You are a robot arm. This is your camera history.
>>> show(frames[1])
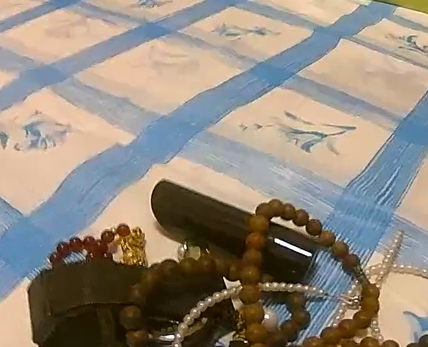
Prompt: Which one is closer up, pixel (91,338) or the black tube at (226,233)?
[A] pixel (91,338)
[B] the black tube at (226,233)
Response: A

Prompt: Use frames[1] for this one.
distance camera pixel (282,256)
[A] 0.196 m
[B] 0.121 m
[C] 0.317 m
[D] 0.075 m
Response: A

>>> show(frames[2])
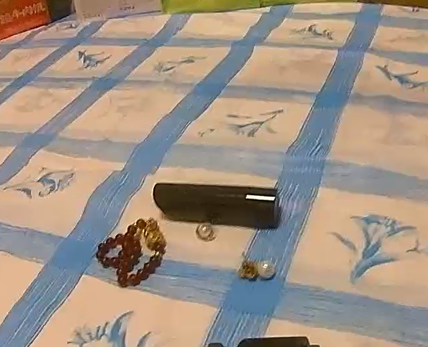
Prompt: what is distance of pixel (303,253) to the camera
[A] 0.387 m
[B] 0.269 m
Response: B

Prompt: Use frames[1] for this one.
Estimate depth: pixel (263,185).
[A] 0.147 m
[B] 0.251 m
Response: B

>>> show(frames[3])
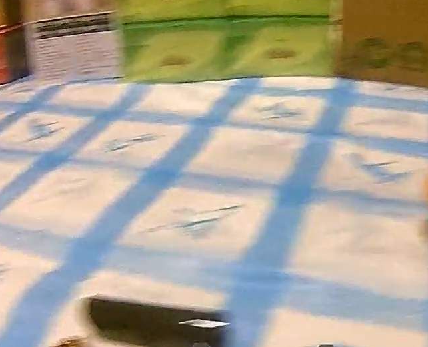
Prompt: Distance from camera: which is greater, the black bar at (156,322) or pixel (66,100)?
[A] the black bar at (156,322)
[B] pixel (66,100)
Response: B

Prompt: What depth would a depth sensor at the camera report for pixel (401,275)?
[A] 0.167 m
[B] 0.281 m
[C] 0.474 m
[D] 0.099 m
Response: B

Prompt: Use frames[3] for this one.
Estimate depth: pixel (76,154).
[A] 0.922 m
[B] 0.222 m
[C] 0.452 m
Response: C

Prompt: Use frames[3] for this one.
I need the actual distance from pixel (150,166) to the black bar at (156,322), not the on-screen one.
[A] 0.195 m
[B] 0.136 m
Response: A

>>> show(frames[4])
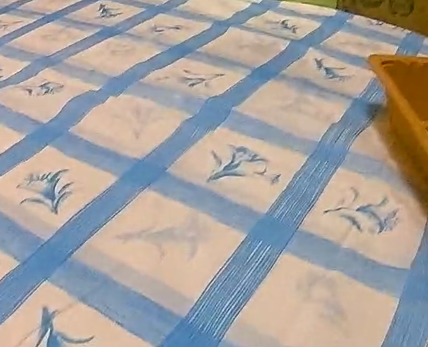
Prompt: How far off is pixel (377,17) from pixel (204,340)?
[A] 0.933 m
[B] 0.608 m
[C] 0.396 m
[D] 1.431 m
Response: B

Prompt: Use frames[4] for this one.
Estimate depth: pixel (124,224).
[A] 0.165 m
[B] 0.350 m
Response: B

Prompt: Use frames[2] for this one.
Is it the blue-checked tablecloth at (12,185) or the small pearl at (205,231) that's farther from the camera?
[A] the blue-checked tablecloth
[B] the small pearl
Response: A

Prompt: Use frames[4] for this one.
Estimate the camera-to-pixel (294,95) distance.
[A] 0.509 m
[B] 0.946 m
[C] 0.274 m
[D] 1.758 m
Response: A

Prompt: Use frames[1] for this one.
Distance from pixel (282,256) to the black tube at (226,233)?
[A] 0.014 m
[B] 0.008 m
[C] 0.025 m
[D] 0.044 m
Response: C

